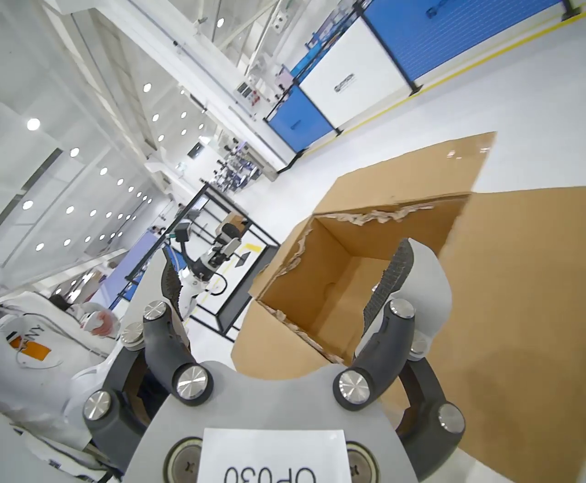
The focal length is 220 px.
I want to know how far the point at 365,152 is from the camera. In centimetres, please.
about 246.9 cm
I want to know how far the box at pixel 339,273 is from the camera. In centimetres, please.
about 53.6 cm
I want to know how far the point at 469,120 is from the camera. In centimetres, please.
about 145.2 cm
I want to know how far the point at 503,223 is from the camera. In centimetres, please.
about 18.7 cm
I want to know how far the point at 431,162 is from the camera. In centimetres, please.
about 30.8 cm
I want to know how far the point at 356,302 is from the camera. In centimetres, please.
about 46.2 cm
